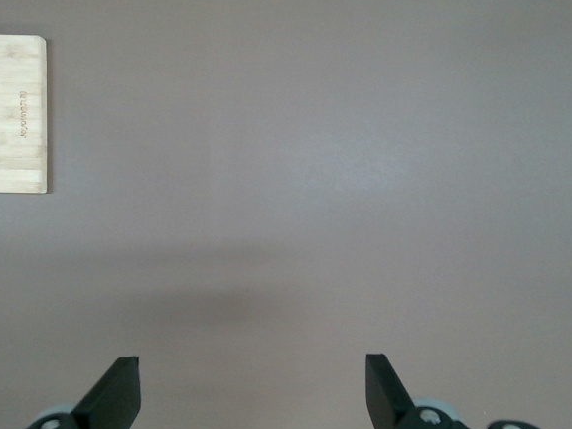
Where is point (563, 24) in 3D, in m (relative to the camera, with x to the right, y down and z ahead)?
(0.412, -0.282, 0.579)

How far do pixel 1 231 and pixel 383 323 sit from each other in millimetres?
617

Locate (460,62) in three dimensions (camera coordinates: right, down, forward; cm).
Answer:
(26.2, -22.9, 58.2)

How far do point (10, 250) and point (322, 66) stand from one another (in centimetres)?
56.4

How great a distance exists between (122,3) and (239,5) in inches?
7.02

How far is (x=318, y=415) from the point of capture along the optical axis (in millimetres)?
604

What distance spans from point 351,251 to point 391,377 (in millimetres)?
474

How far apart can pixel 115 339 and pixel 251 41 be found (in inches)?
20.03

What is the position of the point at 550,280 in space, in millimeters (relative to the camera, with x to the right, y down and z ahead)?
(409, 102, 595)

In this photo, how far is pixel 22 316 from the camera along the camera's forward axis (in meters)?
0.60

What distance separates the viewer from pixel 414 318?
59.8 cm

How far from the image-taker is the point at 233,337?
599 mm

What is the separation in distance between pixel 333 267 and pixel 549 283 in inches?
13.23

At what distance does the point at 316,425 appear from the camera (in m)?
0.60

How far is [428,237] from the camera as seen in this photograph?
593 millimetres

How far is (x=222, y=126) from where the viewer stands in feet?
1.92

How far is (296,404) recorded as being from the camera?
1.980ft

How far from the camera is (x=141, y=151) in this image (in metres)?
0.59
